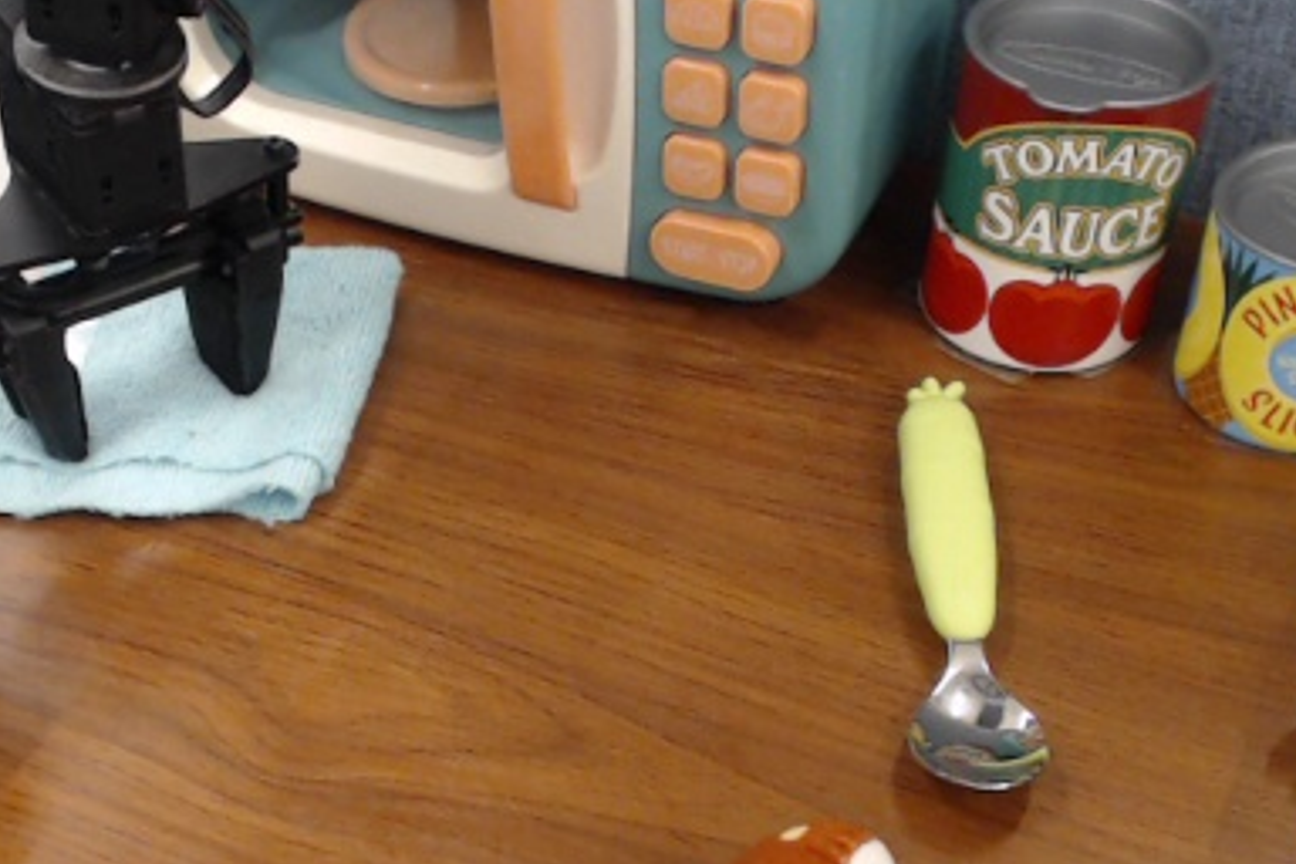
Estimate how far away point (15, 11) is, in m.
0.495
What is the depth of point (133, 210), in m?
0.511
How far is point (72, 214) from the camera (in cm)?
50.8
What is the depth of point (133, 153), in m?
0.499
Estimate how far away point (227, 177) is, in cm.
53.2
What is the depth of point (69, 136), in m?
0.489
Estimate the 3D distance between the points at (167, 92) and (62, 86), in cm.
2.9
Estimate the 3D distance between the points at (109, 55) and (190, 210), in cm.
5.4
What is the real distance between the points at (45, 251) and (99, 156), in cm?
2.8
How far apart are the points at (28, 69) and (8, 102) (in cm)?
3.7
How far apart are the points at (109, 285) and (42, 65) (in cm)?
6.6
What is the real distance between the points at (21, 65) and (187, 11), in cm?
4.1
